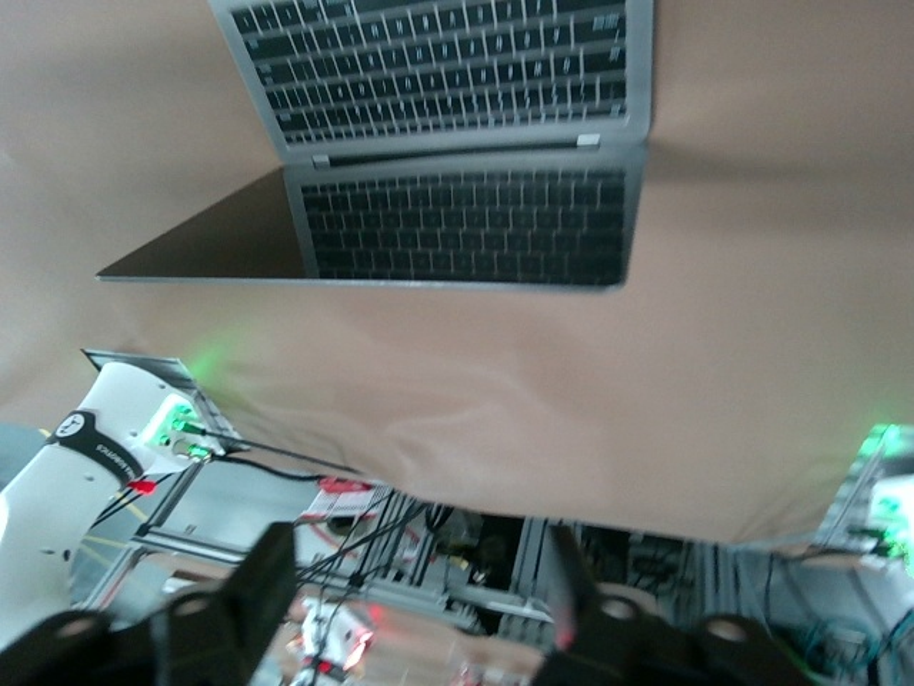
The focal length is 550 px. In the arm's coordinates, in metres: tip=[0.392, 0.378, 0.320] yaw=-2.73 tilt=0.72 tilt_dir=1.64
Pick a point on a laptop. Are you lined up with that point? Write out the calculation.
Laptop: pixel (459, 139)
Spot straight below the gripper: (570, 115)
Error right in the image ≈ -0.081 m
Error up in the image ≈ -0.027 m
Image right, in the arm's axes = (cos(yaw), sin(yaw)) = (cos(-2.73), sin(-2.73)) = (-0.916, -0.400)
Image up, in the arm's axes = (-sin(yaw), cos(yaw)) = (0.400, -0.916)
Move = error right * image right + error up * image up = -0.081 * (-0.916, -0.400) + (-0.027) * (0.400, -0.916) = (0.063, 0.057) m
Target = tip + move = (0.392, 0.378) + (0.063, 0.057) = (0.455, 0.435) m
Distance to move = sqrt(0.063^2 + 0.057^2) = 0.085 m
Lined up (within 0.02 m)? 0.085 >= 0.02, so no
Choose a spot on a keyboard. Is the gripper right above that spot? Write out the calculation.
Keyboard: pixel (350, 67)
Spot straight below the gripper: (570, 115)
Error right in the image ≈ -0.162 m
Error up in the image ≈ 0.017 m
Image right, in the arm's axes = (cos(yaw), sin(yaw)) = (cos(-2.73), sin(-2.73)) = (-0.916, -0.400)
Image up, in the arm's axes = (-sin(yaw), cos(yaw)) = (0.400, -0.916)
Move = error right * image right + error up * image up = -0.162 * (-0.916, -0.400) + 0.017 * (0.400, -0.916) = (0.155, 0.049) m
Target = tip + move = (0.392, 0.378) + (0.155, 0.049) = (0.547, 0.427) m
Distance to move = sqrt(0.155^2 + 0.049^2) = 0.163 m
Lined up (within 0.02 m)? 0.163 >= 0.02, so no
